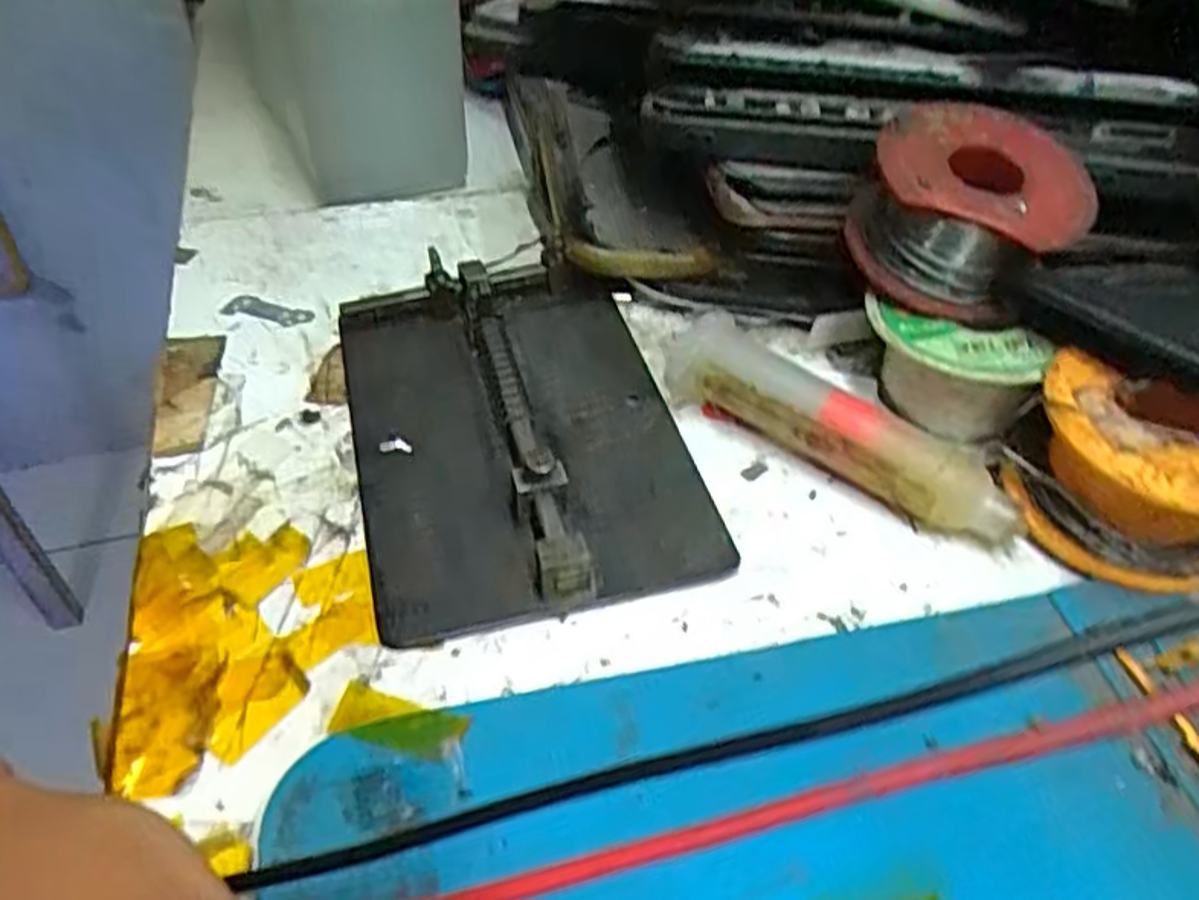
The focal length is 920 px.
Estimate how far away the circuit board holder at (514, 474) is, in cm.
23.0
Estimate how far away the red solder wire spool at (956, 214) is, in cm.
23.0
